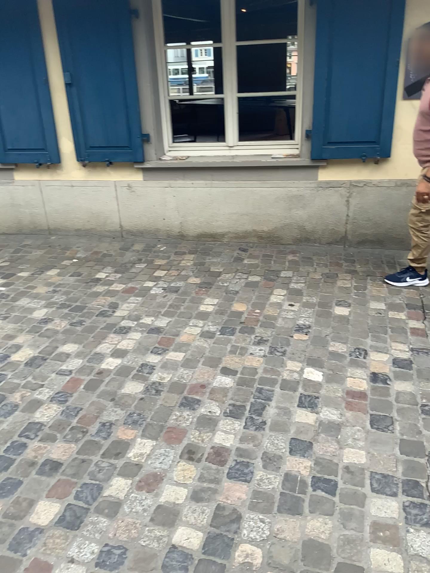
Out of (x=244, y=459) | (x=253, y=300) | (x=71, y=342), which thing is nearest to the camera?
(x=244, y=459)

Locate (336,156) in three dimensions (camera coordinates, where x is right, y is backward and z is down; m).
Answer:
(0.92, -3.59, -0.93)

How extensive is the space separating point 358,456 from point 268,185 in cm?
243

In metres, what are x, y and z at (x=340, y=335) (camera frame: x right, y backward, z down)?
(0.70, -2.63, 0.31)

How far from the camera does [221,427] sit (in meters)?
2.01

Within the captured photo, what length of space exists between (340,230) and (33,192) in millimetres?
2680

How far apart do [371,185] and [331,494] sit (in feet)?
8.44

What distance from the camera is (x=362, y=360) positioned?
2416 mm

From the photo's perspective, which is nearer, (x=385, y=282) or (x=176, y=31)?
(x=385, y=282)

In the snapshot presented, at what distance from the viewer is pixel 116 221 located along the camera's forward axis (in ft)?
13.6

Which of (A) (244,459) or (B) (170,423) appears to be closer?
(A) (244,459)

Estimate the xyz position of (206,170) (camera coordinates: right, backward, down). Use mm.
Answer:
(-65, -3875, -895)

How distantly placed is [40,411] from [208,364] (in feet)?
2.70

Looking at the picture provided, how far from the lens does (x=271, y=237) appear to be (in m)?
3.96

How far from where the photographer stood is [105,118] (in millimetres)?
3775

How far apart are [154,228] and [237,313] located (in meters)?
1.56

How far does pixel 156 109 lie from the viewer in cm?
381

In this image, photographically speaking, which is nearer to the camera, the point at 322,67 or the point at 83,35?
the point at 322,67

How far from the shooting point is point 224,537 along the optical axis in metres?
1.54

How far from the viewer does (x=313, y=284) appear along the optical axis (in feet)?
10.6

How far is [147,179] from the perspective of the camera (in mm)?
3949

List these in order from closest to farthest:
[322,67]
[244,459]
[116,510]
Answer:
[116,510], [244,459], [322,67]

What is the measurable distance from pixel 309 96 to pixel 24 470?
9.73ft
